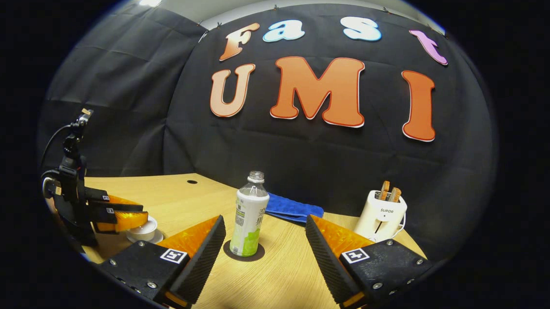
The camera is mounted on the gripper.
Input: Checking: how far is the surface at 172,117 from my camera right now? Use centimetres.
Output: 76.5 centimeters
Input: Based on this photo, what's the distance between the bottle at 248,222 and the surface at 172,117? Use centimetres.
Output: 86.8 centimeters
Input: How far away does the bottle at 248,222 sit from the point where this was shot? Use centimetres.
Output: 24.4 centimeters
Input: Pick the nearer of the surface at 249,247 and the surface at 317,190.
Output: the surface at 249,247
Input: how far is it the surface at 249,247 to the surface at 356,197
Use centimetres.
Output: 43.2 centimeters
